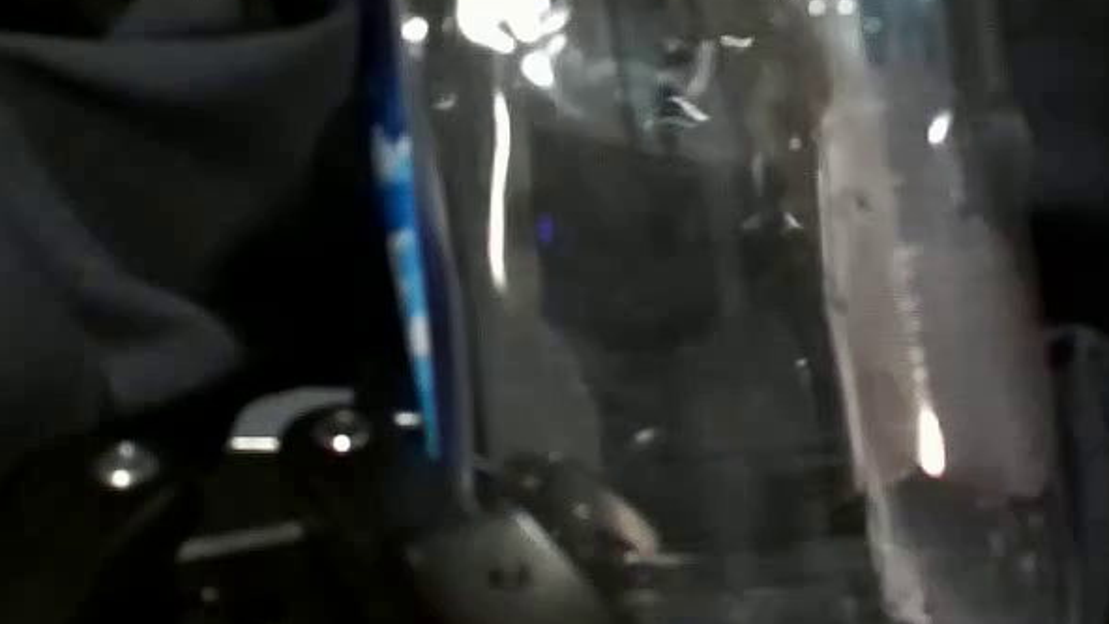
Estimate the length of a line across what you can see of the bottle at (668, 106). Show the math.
Physical size ~ 5.6 cm
Edge pixels: (377, 150), (994, 59)
Size in pixels = sqrt((994 - 377)**2 + (150 - 59)**2) = 624 px
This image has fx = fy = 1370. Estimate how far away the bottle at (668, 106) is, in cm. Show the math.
Depth = focal length * physical size / size in pixels = 1370 * 5.6 / 624 = 12.3 cm
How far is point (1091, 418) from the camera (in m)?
0.119
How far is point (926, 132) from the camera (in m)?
0.123
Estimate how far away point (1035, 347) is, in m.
0.120
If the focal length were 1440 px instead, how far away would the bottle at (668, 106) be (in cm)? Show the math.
Depth = focal length * physical size / size in pixels = 1440 * 5.6 / 624 = 12.9 cm
